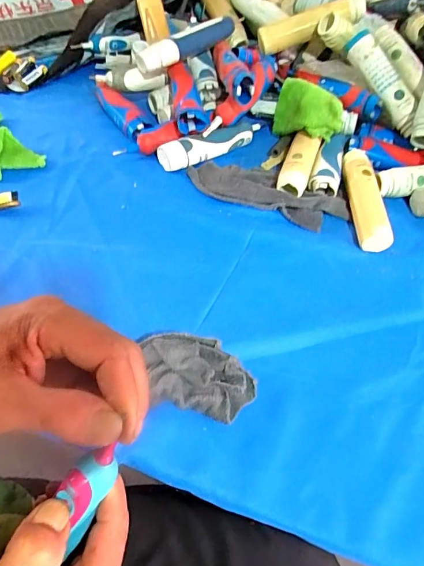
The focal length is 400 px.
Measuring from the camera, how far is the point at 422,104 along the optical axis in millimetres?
501

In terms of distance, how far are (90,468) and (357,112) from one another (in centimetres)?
52.0

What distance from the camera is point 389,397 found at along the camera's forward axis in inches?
13.61

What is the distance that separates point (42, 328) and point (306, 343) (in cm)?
24.1

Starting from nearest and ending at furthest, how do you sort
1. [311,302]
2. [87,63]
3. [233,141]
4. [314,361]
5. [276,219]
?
[314,361] < [311,302] < [276,219] < [233,141] < [87,63]

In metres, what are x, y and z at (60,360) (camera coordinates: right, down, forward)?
(-0.085, 0.044, 0.225)

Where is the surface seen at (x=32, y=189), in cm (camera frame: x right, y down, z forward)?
(-20.4, -10.5, 46.4)

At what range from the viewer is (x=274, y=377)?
0.351 meters

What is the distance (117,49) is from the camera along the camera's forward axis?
0.621m

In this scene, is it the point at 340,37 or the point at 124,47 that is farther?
the point at 124,47

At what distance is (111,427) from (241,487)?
14.0 centimetres

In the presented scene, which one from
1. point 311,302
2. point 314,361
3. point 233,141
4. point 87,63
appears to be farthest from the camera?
point 87,63

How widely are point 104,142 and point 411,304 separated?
409 mm

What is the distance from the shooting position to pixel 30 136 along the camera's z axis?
0.517 metres

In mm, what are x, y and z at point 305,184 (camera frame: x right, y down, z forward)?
(109, -113, 481)

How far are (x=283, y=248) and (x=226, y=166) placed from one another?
14.4cm

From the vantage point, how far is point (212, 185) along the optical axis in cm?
48.7

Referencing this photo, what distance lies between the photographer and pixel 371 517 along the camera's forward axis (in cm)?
28.8

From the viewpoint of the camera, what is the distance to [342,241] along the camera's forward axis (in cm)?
44.8

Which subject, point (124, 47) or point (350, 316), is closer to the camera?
point (350, 316)

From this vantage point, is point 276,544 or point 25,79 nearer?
point 276,544

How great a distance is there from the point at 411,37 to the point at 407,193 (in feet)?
0.731

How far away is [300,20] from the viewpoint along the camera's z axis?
0.559 meters
